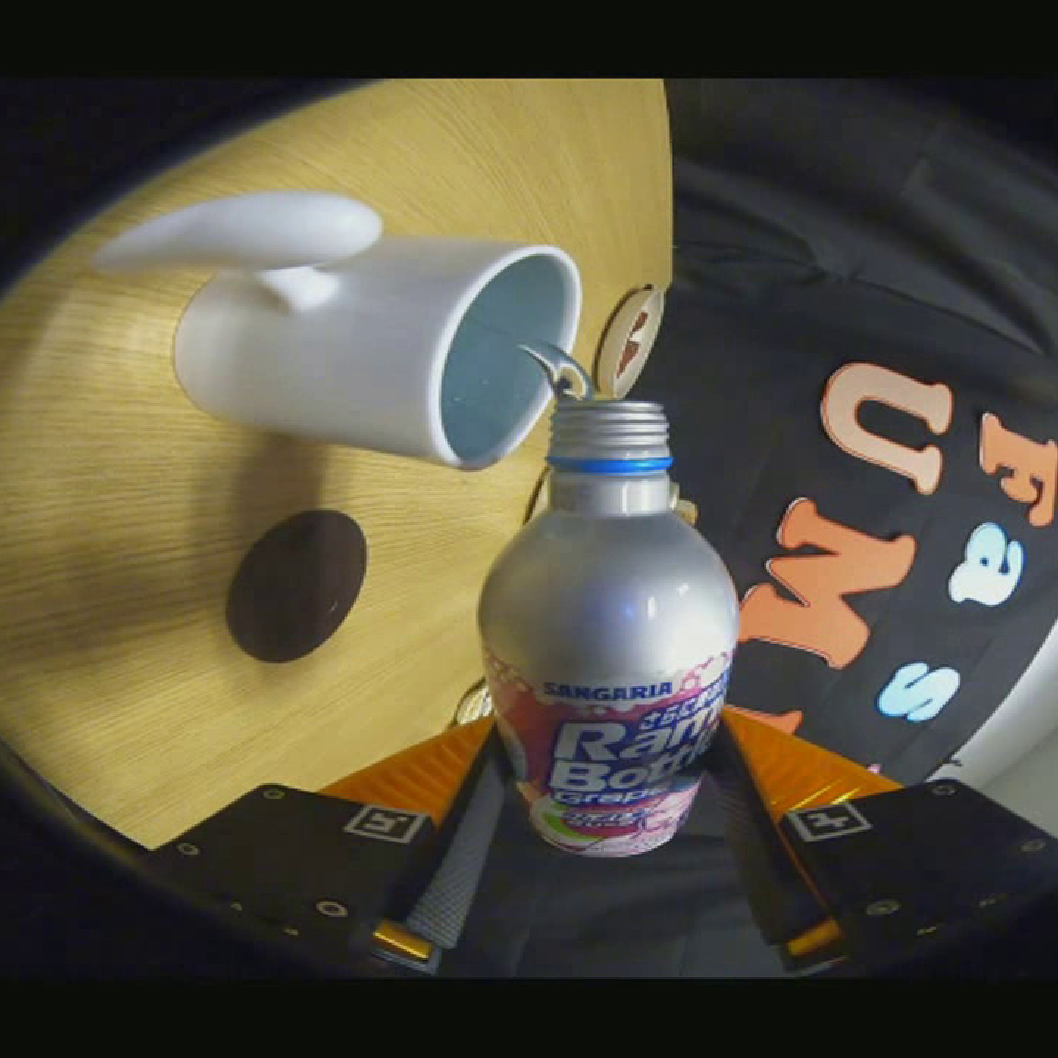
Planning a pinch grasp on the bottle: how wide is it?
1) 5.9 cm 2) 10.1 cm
1) 5.9 cm
